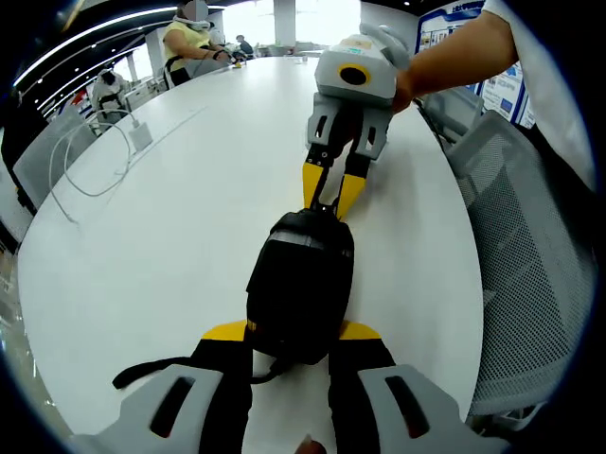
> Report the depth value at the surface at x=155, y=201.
22.0 cm
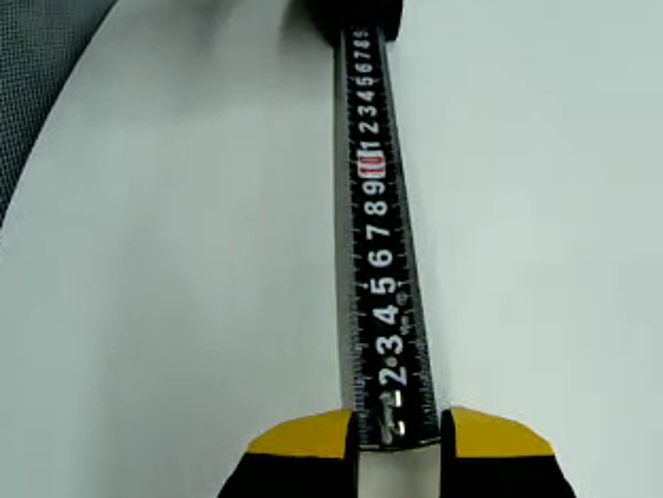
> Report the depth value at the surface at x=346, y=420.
10.0 cm
